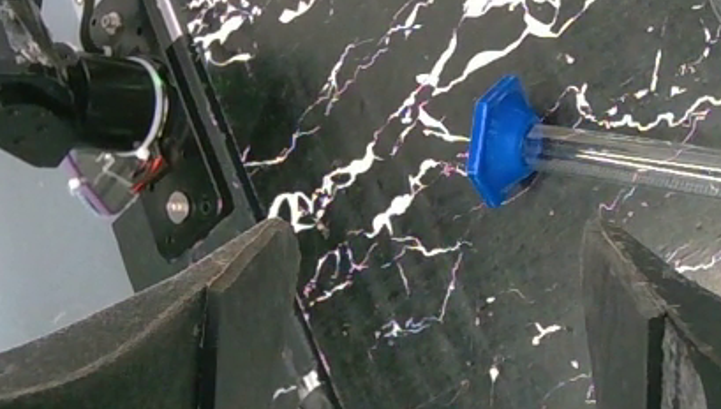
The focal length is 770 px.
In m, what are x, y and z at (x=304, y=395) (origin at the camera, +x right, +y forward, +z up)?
(-0.030, 0.450, -0.107)

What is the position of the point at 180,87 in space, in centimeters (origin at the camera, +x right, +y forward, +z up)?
(-11.5, 51.3, 7.7)

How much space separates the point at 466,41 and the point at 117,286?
0.321 metres

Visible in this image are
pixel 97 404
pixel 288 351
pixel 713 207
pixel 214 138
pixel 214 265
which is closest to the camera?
pixel 97 404

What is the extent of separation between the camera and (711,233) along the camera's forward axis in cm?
29.6

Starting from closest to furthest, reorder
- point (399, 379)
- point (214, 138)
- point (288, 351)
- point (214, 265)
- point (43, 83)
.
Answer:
point (214, 265), point (399, 379), point (43, 83), point (288, 351), point (214, 138)

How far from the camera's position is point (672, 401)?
0.082 m

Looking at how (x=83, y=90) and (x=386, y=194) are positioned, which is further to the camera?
(x=83, y=90)

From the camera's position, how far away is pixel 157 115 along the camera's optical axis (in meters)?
0.504

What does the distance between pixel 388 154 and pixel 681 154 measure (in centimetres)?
15.6

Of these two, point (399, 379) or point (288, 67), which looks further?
point (288, 67)

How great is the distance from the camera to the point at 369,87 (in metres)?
0.414

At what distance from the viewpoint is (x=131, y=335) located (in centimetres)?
9.3

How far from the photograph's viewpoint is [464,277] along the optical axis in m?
0.375

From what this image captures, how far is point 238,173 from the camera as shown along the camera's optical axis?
1.598 feet

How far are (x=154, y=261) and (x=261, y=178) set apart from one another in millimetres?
115

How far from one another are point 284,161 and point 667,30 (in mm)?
234

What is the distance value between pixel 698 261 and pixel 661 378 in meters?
0.238

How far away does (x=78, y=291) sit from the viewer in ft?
1.959

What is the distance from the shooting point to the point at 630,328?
101 mm

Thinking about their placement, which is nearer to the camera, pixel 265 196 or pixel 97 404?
pixel 97 404

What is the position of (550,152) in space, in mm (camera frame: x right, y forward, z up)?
(87, 339, 24)

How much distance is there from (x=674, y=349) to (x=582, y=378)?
26.9cm
